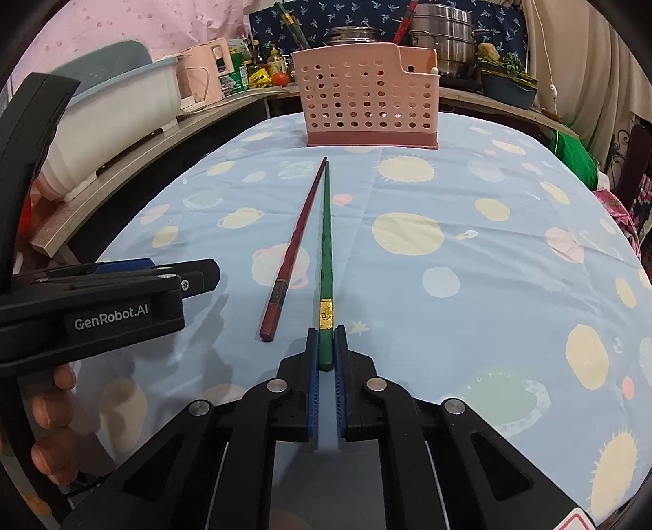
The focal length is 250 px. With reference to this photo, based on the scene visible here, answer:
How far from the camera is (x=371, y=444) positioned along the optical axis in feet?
0.30

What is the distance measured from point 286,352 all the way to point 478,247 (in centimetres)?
14.8

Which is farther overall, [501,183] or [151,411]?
[501,183]

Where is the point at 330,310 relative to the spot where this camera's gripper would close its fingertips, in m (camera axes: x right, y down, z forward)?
(0.001, -0.017, 0.009)

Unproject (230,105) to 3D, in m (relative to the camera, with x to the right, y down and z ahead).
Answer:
(-0.230, -0.398, 0.469)

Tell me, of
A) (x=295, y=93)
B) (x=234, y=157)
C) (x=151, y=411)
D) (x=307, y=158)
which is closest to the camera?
(x=151, y=411)

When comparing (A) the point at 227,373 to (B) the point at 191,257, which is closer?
(A) the point at 227,373

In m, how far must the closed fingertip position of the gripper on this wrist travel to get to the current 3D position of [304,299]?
0.03

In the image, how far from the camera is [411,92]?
0.24 metres

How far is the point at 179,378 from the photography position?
0.12 meters

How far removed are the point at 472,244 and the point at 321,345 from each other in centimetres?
13.0

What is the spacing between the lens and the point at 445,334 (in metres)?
0.12

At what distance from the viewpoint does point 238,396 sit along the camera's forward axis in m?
0.11

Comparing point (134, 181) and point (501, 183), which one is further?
point (134, 181)

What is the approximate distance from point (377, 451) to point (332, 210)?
178mm

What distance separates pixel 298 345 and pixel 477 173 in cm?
25.8

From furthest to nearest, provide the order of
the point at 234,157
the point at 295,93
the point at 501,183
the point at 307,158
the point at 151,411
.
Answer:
the point at 295,93
the point at 234,157
the point at 307,158
the point at 501,183
the point at 151,411

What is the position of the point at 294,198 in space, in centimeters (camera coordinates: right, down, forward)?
(-3.2, -7.2, 23.1)

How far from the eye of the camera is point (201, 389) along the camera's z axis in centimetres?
11.7

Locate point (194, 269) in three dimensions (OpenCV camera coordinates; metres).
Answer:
(-0.072, -0.002, 0.125)

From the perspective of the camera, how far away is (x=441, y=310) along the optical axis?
5.22 inches

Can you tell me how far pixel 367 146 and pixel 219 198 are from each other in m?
0.20

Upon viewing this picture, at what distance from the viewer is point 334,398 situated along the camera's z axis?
0.356ft

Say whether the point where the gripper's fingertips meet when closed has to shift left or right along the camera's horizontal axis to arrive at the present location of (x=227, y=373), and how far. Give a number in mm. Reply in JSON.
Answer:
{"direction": "left", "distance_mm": 55}

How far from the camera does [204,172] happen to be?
33.1 centimetres

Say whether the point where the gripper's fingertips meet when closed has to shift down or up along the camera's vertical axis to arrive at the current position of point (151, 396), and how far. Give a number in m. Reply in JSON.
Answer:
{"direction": "down", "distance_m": 0.038}

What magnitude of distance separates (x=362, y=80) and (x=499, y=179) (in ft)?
0.65
